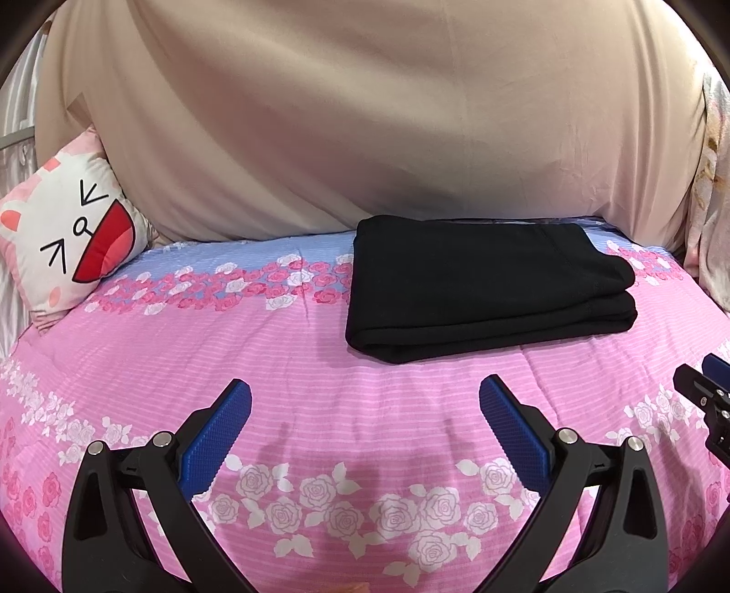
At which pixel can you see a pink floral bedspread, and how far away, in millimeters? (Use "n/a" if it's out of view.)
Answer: column 320, row 361, 233mm
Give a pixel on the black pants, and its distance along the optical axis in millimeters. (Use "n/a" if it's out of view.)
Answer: column 483, row 286, 236mm
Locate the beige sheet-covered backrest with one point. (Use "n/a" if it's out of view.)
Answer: column 365, row 118
